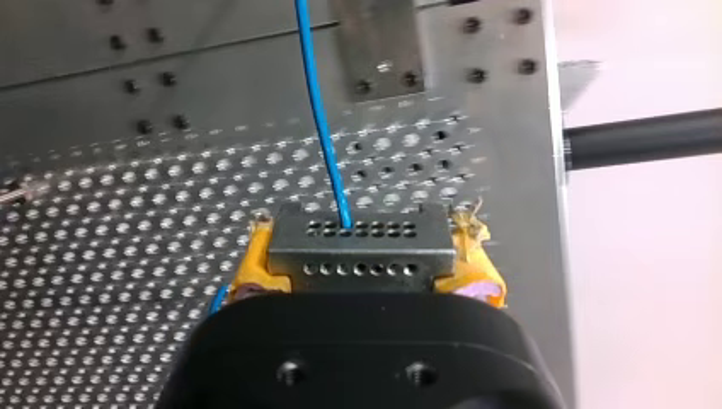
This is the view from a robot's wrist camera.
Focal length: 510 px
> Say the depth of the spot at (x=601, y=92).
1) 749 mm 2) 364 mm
2)
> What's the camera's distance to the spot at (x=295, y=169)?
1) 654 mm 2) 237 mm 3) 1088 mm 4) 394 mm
4)
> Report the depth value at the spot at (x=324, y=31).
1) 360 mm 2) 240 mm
1)
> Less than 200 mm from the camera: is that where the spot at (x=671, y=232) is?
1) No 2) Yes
1)
